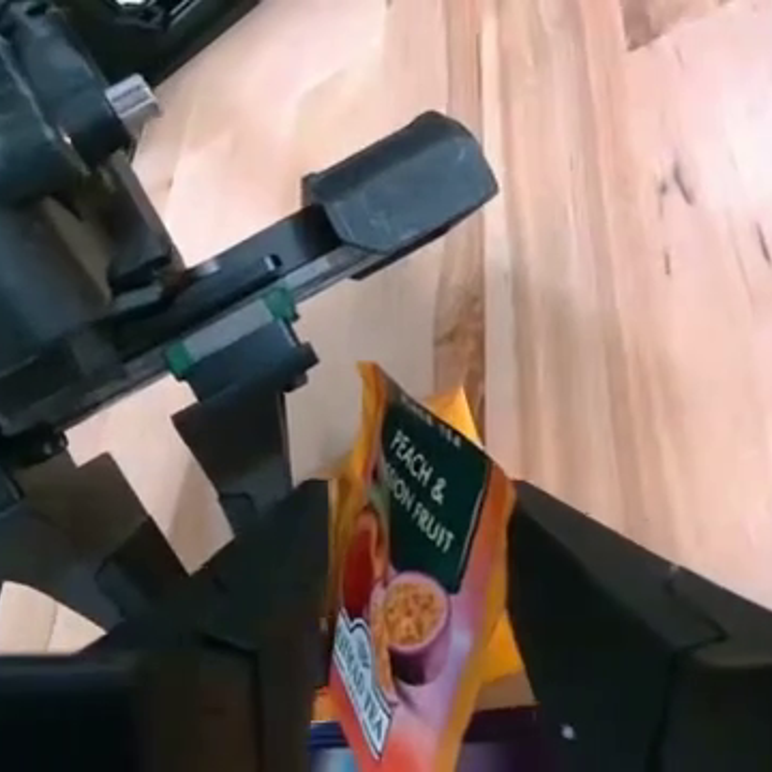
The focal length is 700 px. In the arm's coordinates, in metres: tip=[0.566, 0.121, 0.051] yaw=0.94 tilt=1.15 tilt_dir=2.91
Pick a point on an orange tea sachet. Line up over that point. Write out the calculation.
Orange tea sachet: at (423, 483)
Spot straight below the gripper: (425, 506)
Gap right in the image: about 0.006 m
Gap up in the image: about -0.001 m
Image right, in the arm's axes = (cos(yaw), sin(yaw)) = (cos(0.94), sin(0.94)) = (0.590, 0.808)
Image up, in the arm's axes = (-sin(yaw), cos(yaw)) = (-0.808, 0.590)
Move = gap right * image right + gap up * image up = 0.006 * (0.590, 0.808) + (-0.001) * (-0.808, 0.590) = (0.004, 0.004) m
Target = tip + move = (0.566, 0.121) + (0.004, 0.004) = (0.570, 0.125) m
Distance to move = sqrt(0.004^2 + 0.004^2) = 0.006 m
Lined up already (within 0.02 m)? 0.006 < 0.02, so yes
